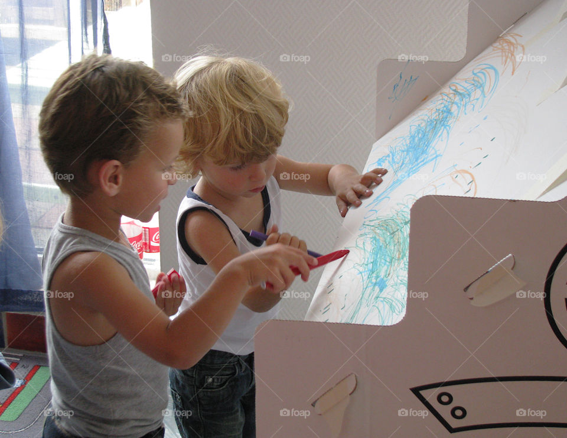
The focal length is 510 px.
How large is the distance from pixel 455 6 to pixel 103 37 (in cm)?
106

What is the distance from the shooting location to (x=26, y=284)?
1.78 meters

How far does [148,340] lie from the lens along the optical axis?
57cm

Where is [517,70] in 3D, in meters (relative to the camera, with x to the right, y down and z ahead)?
(0.34, -0.22, 0.74)

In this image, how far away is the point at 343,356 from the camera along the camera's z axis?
47cm

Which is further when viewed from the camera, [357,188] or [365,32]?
[365,32]

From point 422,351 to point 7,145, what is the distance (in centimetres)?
160

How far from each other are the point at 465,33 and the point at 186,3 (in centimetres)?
74

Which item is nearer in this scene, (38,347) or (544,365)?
(544,365)

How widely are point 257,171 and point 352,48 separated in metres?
0.74

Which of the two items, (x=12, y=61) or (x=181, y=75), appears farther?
(x=12, y=61)

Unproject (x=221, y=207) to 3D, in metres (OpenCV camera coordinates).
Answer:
(-0.10, -0.02, 0.82)

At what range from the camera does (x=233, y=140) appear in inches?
29.8

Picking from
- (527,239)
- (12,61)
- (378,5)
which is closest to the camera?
(527,239)

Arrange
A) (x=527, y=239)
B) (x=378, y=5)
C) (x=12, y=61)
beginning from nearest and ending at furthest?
(x=527, y=239), (x=378, y=5), (x=12, y=61)

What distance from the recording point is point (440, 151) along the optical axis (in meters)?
0.75

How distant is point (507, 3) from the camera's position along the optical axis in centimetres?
91

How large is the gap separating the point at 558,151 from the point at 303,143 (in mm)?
994

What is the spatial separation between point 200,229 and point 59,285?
0.22 meters

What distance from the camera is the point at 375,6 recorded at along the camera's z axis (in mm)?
1335

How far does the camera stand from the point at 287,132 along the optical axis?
1448 mm

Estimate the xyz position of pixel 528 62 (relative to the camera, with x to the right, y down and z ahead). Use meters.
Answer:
(0.34, -0.22, 0.72)

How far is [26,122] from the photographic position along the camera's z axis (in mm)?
1664
